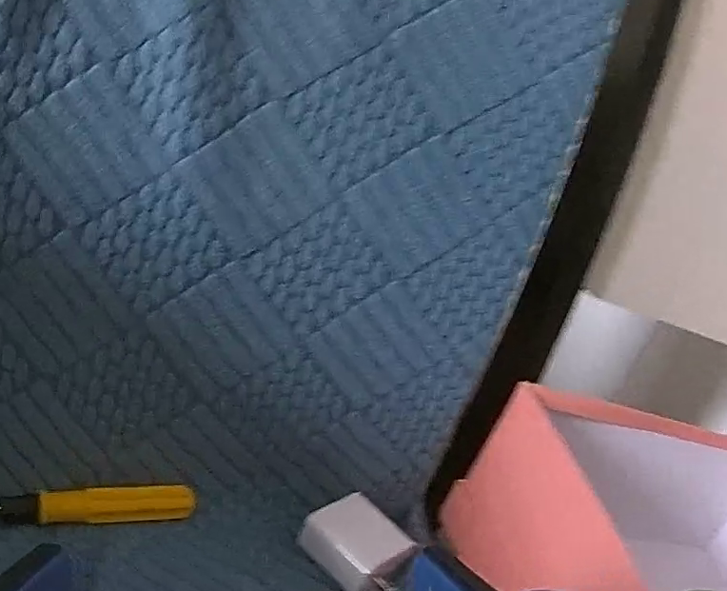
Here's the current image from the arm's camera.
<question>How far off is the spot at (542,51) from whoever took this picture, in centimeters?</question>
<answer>It's roughly 38.4 centimeters from the lens.</answer>
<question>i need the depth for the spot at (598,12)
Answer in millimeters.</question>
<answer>Close to 380 millimeters.</answer>
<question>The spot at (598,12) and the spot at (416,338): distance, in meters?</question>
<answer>Roughly 0.224 meters.</answer>
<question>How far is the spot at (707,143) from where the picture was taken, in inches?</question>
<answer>I'd estimate 18.0 inches.</answer>
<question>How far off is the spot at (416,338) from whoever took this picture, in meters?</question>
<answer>Its depth is about 0.429 meters.</answer>
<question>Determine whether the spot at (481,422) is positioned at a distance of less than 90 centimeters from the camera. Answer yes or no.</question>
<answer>yes</answer>
